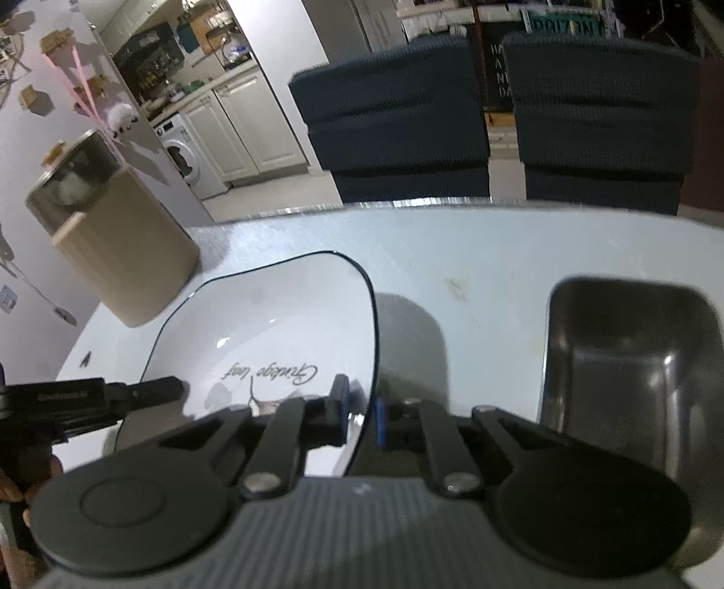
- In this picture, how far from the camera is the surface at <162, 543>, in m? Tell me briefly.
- The surface at <162, 543> appears at a camera distance of 0.035 m.
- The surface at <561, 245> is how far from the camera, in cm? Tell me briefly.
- The estimated depth of the surface at <561, 245> from the camera is 22.7 cm.
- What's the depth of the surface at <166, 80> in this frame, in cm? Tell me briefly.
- The surface at <166, 80> has a depth from the camera of 225.4 cm.
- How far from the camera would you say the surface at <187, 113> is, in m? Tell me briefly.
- The estimated depth of the surface at <187, 113> from the camera is 2.086 m.
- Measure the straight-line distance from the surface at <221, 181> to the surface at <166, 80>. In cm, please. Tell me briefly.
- Taking depth into account, the surface at <221, 181> and the surface at <166, 80> are 132.4 cm apart.
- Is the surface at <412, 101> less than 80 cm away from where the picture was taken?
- Yes
